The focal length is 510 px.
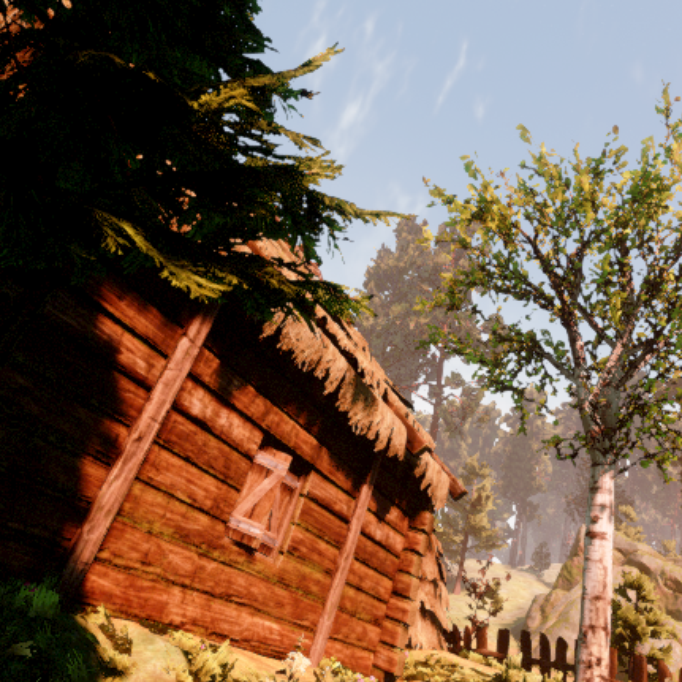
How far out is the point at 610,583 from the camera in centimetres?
1204

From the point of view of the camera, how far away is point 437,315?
74.6 meters

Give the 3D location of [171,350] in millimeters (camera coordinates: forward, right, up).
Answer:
(4835, -1664, -103)

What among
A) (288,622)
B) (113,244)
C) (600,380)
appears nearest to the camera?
(113,244)

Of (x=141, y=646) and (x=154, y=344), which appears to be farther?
(x=154, y=344)

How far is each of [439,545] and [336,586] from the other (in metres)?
5.28

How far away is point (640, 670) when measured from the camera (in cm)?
1143

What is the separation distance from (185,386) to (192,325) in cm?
62

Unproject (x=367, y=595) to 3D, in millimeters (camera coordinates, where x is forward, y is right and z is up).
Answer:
(7861, 392, -3998)

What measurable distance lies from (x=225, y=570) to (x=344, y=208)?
15.4 ft

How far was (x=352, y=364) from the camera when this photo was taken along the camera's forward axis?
704 cm

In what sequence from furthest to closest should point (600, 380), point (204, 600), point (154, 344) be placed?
point (600, 380) > point (204, 600) > point (154, 344)

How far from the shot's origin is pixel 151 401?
179 inches

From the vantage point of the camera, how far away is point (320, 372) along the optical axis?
6.31 meters

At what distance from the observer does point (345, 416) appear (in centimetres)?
733

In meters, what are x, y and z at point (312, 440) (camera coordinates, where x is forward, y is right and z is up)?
(6.63, -0.40, -1.33)

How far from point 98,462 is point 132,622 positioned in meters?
1.51

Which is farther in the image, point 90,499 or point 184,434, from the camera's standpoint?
point 184,434

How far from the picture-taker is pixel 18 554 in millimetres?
3660

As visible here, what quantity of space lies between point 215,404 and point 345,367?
77.8 inches

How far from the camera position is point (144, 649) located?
3951mm

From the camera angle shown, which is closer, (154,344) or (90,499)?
(90,499)

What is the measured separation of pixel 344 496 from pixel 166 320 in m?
3.90
